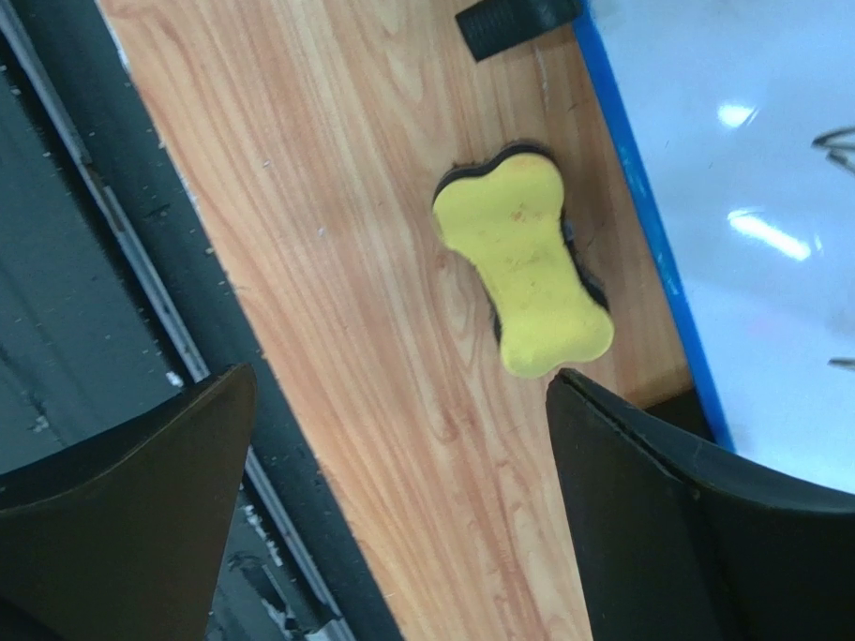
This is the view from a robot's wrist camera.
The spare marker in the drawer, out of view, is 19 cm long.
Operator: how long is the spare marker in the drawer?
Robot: 19 cm
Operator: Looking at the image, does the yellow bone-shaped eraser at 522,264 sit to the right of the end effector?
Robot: yep
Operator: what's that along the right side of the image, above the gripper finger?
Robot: It's a glossy white board with a blue edge.
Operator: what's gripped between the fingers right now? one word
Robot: Nothing
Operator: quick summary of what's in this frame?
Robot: A yellow bone-shaped eraser with a dark base lies on a wood-grain surface between two dark gripper fingers, next to a blue-edged white board.
